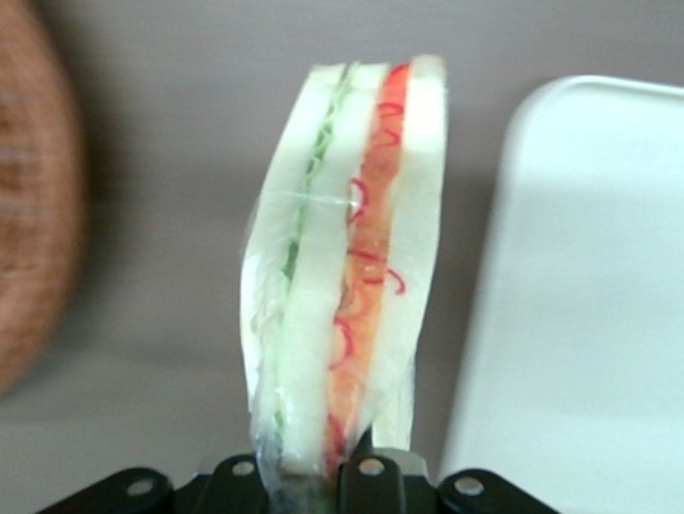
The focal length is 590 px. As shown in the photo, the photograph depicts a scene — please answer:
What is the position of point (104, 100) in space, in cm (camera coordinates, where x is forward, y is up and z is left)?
(29.9, 8.0, 12.0)

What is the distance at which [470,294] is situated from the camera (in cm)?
31.4

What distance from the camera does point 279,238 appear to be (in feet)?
0.452

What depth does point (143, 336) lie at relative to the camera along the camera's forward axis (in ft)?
1.107

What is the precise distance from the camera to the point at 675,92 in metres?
0.271

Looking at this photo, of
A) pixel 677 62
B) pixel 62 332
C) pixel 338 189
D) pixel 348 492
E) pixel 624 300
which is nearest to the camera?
pixel 348 492

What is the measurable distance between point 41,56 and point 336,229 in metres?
0.176

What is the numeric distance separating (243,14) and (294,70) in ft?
0.117

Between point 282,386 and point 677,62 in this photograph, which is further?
point 677,62

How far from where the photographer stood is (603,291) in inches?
12.07

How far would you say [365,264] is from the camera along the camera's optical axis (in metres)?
0.135

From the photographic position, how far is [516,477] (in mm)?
344

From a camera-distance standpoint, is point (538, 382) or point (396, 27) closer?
point (396, 27)

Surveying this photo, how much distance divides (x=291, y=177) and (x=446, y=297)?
18.9 centimetres

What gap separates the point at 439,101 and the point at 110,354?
0.263 m

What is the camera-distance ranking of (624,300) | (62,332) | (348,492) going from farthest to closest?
1. (62,332)
2. (624,300)
3. (348,492)

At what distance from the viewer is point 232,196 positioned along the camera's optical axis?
0.309m

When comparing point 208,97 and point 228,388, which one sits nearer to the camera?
point 208,97

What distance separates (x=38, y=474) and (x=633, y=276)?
0.369 m

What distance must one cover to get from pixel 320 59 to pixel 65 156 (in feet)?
0.408

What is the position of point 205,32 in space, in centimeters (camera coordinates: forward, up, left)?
(28.6, 11.0, 6.7)

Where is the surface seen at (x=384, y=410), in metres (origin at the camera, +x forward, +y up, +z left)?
(0.134, -0.035, -0.010)

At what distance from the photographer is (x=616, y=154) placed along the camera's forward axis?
0.285 m
